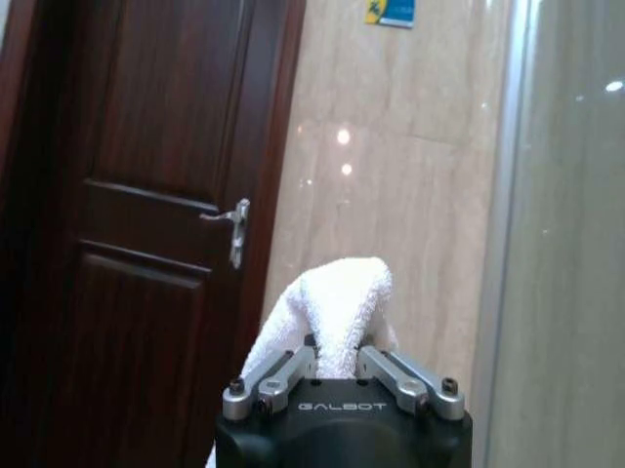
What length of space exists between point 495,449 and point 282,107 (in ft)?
2.493

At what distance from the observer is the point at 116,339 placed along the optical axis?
3.020 ft

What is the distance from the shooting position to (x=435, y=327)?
0.740 m

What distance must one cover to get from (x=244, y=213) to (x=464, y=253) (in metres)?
0.579

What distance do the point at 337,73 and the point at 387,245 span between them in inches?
13.92

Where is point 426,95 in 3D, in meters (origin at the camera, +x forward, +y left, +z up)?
(0.790, -0.271, 0.270)

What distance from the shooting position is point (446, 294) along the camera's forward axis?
2.440 ft

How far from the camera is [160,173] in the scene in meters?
0.947

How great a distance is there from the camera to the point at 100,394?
36.04 inches

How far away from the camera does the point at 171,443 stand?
2.921ft

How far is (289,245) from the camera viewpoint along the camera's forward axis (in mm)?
793

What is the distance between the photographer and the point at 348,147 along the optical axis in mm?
797

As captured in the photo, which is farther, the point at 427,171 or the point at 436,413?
the point at 427,171

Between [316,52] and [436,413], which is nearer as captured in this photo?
[436,413]

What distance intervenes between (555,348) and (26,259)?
4.631ft

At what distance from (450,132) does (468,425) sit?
29.51 inches

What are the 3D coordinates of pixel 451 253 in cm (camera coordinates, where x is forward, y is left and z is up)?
(75.1, -31.7, -2.4)

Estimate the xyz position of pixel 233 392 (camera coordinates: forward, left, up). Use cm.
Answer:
(13.0, 3.4, -4.7)

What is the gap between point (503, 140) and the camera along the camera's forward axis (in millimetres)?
746

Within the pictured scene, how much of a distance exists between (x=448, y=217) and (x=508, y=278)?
0.161 metres

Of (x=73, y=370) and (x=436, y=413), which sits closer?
(x=436, y=413)
